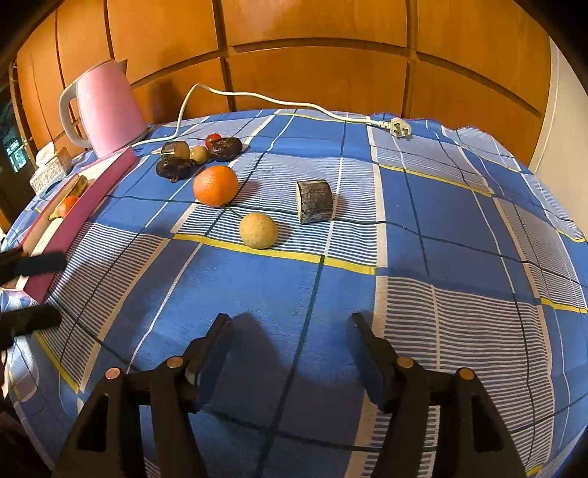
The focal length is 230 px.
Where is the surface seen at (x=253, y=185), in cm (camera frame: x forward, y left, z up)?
(21.7, 3.6, 7.1)

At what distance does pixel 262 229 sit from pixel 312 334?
75 millimetres

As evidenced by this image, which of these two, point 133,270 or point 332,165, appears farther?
point 332,165

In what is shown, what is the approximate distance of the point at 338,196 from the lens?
0.650ft

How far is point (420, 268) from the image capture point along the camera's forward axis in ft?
0.465

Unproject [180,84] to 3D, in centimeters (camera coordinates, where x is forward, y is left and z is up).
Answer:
(38.9, 26.9, 42.8)

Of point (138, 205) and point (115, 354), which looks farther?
point (138, 205)

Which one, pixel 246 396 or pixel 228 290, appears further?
pixel 228 290

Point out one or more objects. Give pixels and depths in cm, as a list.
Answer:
- cloth (441, 228): 16.6 cm
- orange (215, 185): 17.5 cm

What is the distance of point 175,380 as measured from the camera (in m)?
0.063

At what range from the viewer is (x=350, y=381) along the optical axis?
98 millimetres

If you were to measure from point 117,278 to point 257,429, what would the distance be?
0.509 ft

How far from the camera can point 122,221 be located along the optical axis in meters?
0.198

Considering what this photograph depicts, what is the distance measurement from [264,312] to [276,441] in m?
0.073

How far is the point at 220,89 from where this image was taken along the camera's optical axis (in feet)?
1.305

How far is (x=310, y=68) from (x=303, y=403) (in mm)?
508

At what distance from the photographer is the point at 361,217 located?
0.582 ft

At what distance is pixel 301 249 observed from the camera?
0.524 feet
